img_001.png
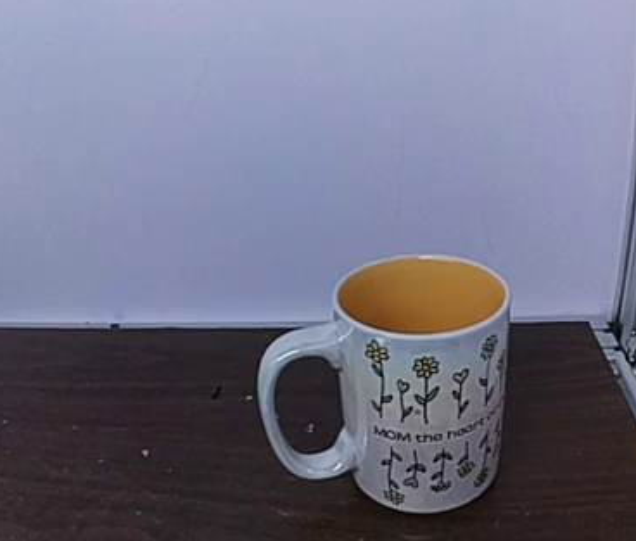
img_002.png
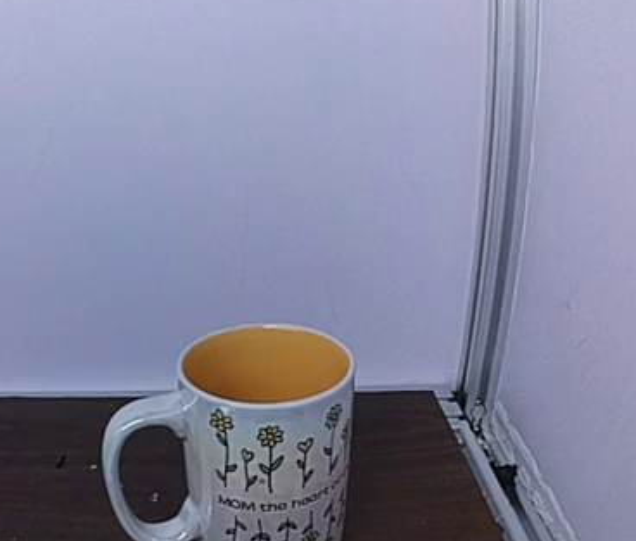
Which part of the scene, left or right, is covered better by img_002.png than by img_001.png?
Right

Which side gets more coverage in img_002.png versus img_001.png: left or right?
Right

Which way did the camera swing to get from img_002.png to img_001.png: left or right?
Left

